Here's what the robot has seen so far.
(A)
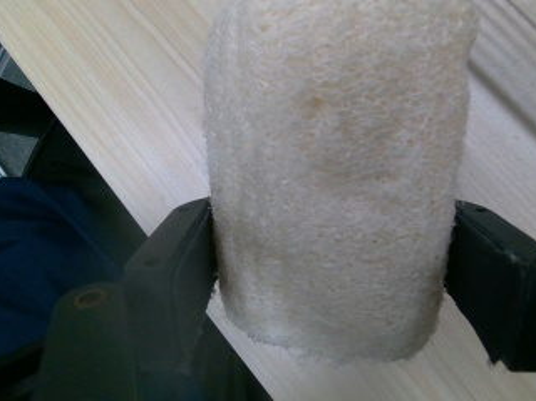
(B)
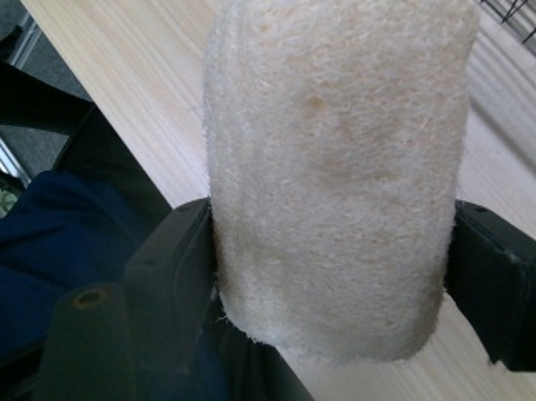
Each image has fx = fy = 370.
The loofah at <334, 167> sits 7 cm from the camera.
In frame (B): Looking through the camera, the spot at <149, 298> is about 7 cm away.
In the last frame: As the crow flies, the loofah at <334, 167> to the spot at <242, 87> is 2 cm.
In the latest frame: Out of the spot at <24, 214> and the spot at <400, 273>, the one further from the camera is the spot at <24, 214>.
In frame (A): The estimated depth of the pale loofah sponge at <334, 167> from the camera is 7 cm.
